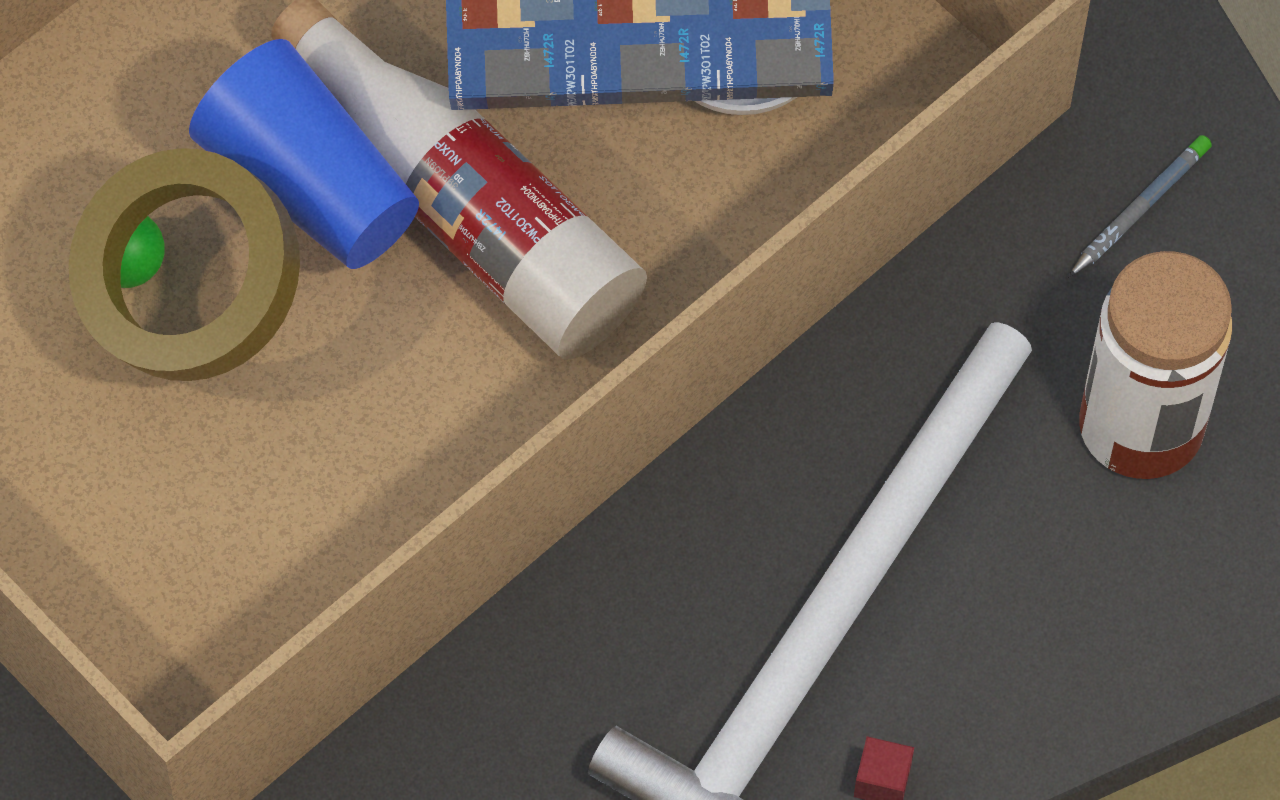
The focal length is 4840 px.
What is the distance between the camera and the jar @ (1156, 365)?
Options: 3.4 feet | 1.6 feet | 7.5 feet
7.5 feet
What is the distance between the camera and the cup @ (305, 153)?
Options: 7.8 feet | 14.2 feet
7.8 feet
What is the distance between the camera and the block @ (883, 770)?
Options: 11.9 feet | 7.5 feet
7.5 feet
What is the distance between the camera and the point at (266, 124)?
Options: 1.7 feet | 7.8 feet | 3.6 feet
7.8 feet
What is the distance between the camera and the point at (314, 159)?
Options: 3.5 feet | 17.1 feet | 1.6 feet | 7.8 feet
7.8 feet
